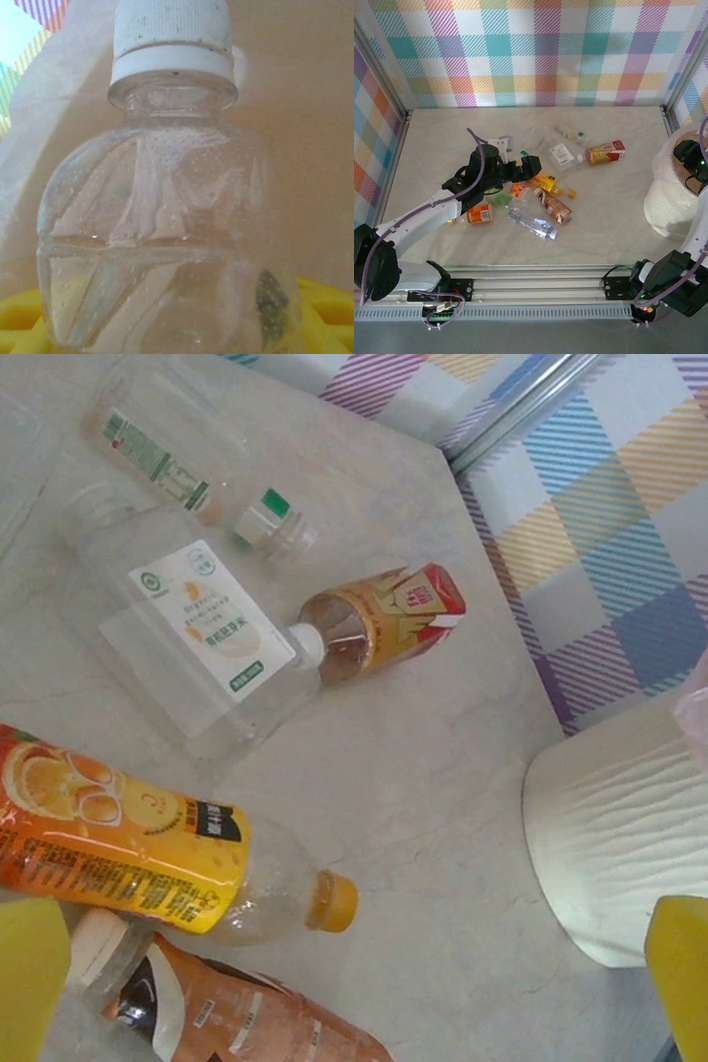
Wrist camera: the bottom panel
How far does the brown-labelled bottle at (x=235, y=1018) lie from the point of view of this shot? Use inches.

9.5

depth from camera for the orange-labelled bottle at (x=80, y=834)
Use inches.

8.7

what is distance of the red-and-orange bottle at (x=390, y=617) to the camera
Use inches.

15.9

For this image, determine the depth of pixel (x=578, y=670). Use inches.

28.1

